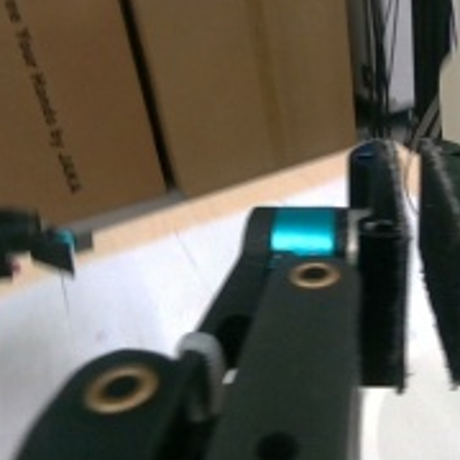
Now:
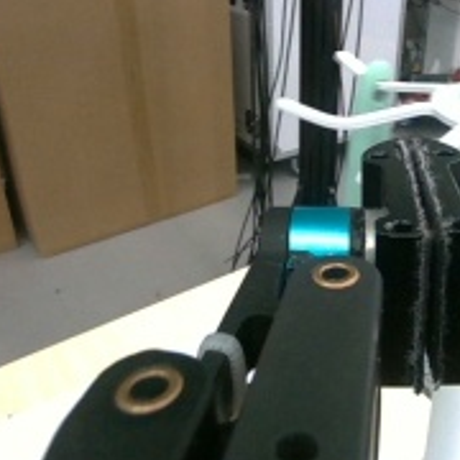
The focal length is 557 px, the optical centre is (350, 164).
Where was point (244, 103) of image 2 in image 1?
[359, 58]
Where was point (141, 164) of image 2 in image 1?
[268, 116]
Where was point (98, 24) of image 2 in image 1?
out of view
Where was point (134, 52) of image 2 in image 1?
[257, 9]
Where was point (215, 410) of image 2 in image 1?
on the gripper
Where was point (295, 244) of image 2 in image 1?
on the gripper
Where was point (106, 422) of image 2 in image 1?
on the gripper
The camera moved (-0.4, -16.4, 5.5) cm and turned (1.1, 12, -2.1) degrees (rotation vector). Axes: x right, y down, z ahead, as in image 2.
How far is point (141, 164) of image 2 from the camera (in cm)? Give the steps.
Match in image 1: (268, 116)
Lens distortion: small
With the camera's turn undone = (268, 116) rotated by (-1.1, -12, 2.1) degrees = (145, 119)
Parallax in y = 119 - 164 = -45 px
Pixels from centre = 119 - 164 = -45 px
Depth = (focal length * move down - pixels from centre * move ahead) / parallax = (557 * (-16.4) - (-45) * 5.5) / (-45) = (-9134.8 - (-247.5)) / (-45) = -8887.3 / (-45) = 197.5 cm
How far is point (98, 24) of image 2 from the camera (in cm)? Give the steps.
Match in image 1: out of view, so can't triangulate
Depth by eye ≈ 168.9 cm
